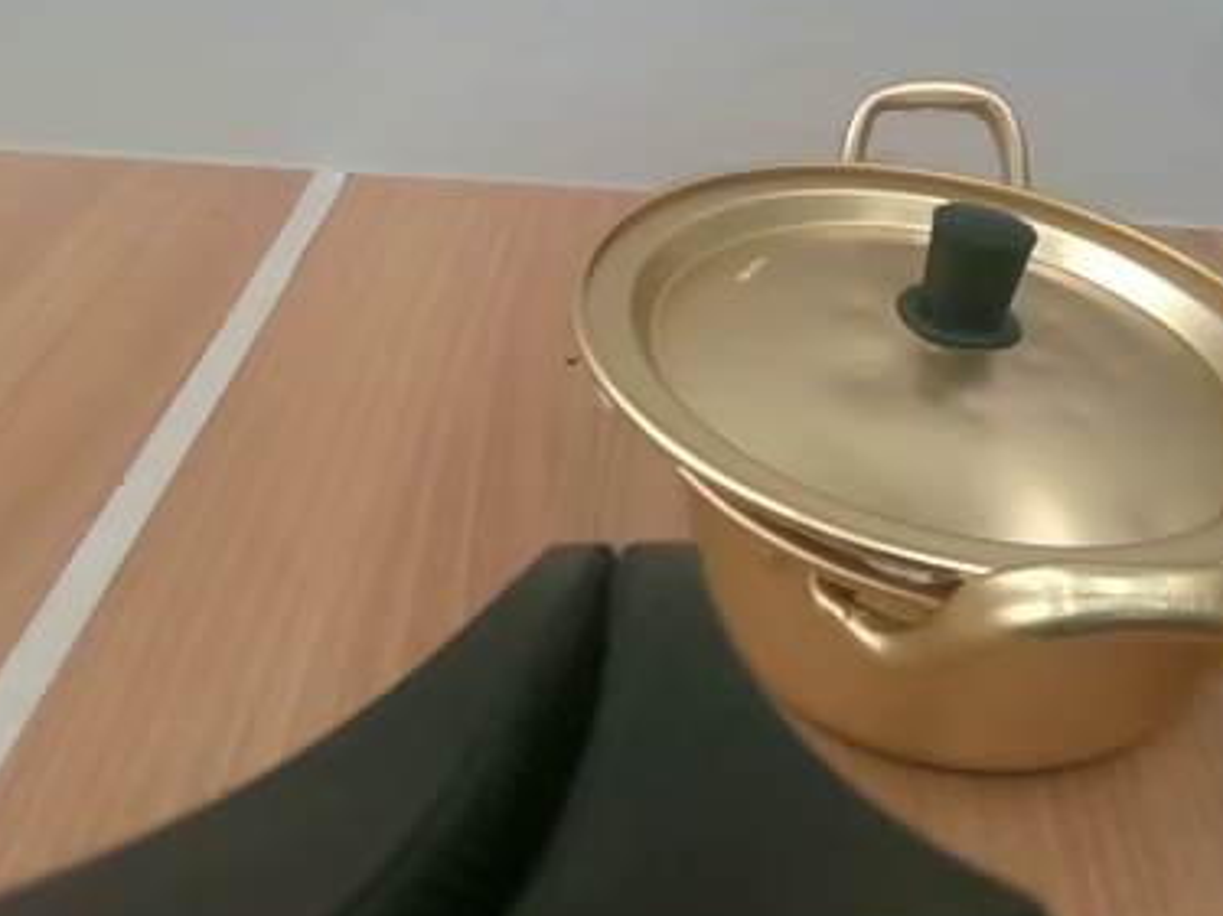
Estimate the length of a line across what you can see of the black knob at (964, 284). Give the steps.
Real span ≈ 3.2 cm
Opposite edges: (953, 347), (978, 206)
Apparent span = √((978 - 953)² + (347 - 206)²) = 143 px
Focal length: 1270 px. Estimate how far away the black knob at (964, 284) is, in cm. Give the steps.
Depth = focal length · real span / apparent span = 1270 · 3.2 / 143 = 28.4 cm
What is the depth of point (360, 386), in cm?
37.7
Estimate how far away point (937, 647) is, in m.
0.23
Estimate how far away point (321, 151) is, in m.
0.49
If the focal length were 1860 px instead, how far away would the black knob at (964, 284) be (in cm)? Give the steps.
Depth = focal length · real span / apparent span = 1860 · 3.2 / 143 = 41.6 cm
